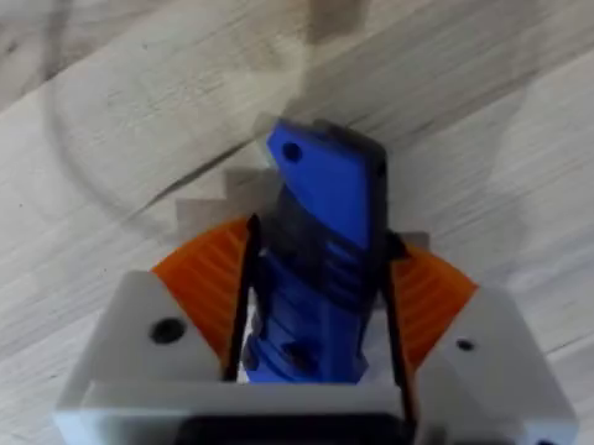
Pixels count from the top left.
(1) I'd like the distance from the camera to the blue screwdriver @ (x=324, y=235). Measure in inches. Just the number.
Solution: 7
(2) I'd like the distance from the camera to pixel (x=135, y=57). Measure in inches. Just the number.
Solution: 7
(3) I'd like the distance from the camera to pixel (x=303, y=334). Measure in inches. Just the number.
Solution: 8
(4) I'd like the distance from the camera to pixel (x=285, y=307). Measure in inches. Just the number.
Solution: 8
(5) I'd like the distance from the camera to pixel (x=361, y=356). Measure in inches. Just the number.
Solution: 8
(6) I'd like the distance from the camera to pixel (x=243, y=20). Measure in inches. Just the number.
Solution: 7
